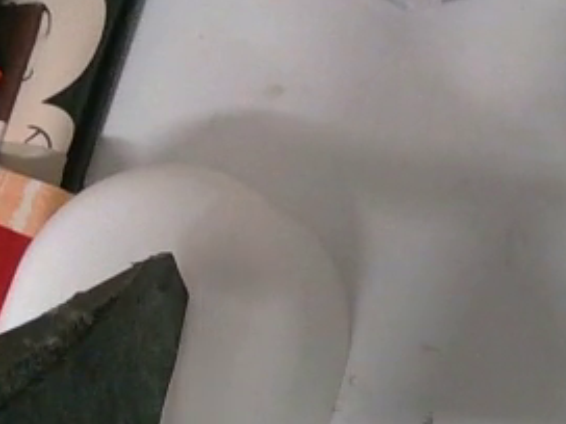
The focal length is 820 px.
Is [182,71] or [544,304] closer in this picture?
[544,304]

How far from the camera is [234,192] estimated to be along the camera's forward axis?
0.171 metres

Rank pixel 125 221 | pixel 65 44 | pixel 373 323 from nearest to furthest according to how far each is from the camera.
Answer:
pixel 125 221, pixel 373 323, pixel 65 44

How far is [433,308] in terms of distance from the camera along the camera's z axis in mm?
186

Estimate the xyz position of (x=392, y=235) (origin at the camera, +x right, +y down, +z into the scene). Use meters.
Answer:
(0.026, 0.006, 0.193)

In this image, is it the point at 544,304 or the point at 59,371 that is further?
the point at 544,304

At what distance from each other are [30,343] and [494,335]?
112mm

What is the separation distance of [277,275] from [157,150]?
0.225 ft

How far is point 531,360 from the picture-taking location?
177 mm

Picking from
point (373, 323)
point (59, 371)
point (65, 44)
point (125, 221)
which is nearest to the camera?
point (59, 371)

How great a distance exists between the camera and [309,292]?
0.167 metres

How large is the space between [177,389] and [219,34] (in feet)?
0.339

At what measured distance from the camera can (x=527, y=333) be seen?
0.179 metres

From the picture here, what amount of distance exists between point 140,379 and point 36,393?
37 mm

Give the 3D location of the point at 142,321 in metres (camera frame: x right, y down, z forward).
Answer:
(-0.021, 0.017, 0.130)

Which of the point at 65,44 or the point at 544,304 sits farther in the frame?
the point at 65,44

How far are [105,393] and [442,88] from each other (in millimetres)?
120

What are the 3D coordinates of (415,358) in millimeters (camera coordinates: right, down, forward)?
(30, 33, 184)

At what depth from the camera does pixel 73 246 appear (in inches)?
6.63

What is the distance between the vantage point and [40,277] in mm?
168

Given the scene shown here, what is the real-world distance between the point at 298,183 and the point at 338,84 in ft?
0.091

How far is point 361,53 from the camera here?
0.207 metres

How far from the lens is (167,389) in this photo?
0.470 ft
